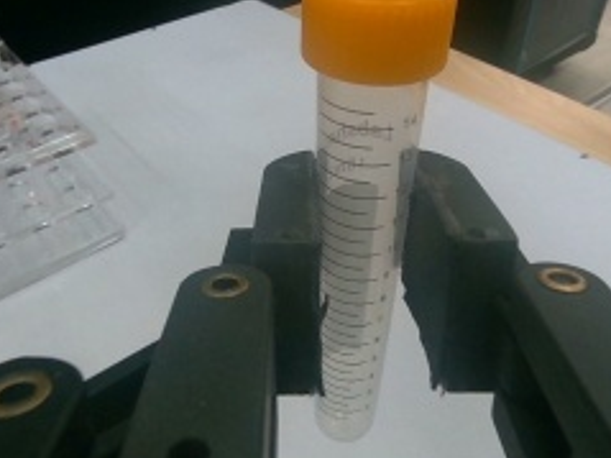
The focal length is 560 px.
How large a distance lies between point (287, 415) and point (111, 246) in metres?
0.15

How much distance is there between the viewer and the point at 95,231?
334 mm

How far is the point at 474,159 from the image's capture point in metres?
0.38

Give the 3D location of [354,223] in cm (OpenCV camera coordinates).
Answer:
(0.7, -0.1, 8.3)

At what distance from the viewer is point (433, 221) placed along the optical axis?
3.22 inches

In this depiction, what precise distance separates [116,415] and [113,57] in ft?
1.62

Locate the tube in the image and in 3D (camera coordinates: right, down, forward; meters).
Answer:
(366,193), at (0.009, -0.005, 0.078)

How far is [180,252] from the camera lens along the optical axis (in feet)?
1.06

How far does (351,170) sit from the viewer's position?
7.6 centimetres

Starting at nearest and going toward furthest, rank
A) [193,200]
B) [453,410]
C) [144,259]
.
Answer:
1. [453,410]
2. [144,259]
3. [193,200]

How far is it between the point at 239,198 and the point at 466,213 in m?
0.29

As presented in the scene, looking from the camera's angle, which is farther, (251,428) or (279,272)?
(279,272)

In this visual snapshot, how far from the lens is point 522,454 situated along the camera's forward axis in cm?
7.3

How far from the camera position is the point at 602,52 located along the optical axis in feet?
6.66

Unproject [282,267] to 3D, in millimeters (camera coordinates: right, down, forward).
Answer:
(-3, 5, 75)

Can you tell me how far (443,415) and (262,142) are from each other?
9.17 inches

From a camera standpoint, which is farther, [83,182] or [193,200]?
[193,200]

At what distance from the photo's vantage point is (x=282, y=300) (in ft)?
0.25
